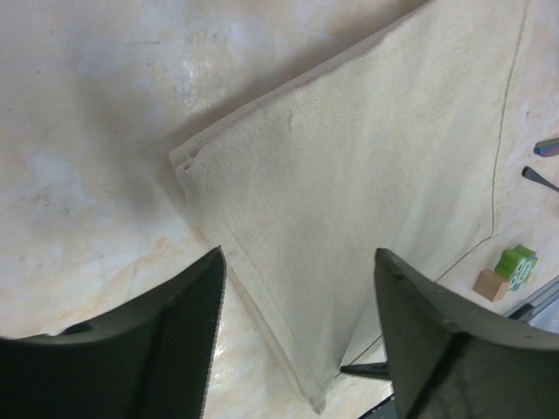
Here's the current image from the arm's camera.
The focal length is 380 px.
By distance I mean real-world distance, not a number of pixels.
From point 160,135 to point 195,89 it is 0.9 in.
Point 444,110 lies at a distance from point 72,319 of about 9.7 in.
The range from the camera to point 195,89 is 6.1 in.
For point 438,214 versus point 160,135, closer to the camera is point 160,135.
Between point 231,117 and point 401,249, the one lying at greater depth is point 401,249.
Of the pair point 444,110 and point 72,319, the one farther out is point 444,110.
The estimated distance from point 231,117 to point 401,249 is 7.4 in.
